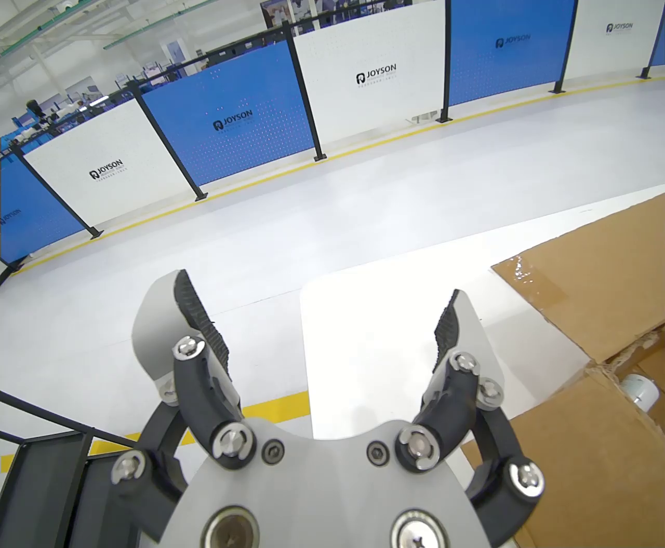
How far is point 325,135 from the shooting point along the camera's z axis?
2.533m

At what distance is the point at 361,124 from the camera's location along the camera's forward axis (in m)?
2.520

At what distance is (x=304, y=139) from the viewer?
252.9 centimetres

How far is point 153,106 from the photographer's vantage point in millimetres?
2139

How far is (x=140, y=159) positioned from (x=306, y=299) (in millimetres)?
2896

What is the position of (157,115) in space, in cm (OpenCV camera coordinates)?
(-151.1, -150.8, 218.6)

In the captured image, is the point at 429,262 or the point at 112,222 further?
the point at 112,222

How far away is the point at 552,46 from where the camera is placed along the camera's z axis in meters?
2.236

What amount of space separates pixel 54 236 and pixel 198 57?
8.619ft

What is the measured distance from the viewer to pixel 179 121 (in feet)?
7.383

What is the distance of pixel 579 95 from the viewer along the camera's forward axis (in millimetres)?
2467

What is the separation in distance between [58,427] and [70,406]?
4.64 inches

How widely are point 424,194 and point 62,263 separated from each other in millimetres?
3666

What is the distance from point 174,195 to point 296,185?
1.423 meters

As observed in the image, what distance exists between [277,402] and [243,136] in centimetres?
243.8

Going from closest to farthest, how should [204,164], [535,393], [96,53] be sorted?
1. [535,393]
2. [204,164]
3. [96,53]

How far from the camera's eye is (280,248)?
1.784 metres

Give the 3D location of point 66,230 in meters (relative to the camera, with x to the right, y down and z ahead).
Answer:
(-2.986, -0.572, 2.720)

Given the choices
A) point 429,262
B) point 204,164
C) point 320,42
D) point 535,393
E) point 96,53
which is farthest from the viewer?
point 96,53

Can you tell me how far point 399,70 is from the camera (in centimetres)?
225.1

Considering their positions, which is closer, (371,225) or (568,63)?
(371,225)

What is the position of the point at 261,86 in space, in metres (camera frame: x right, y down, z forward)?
(-0.549, -1.739, 2.180)
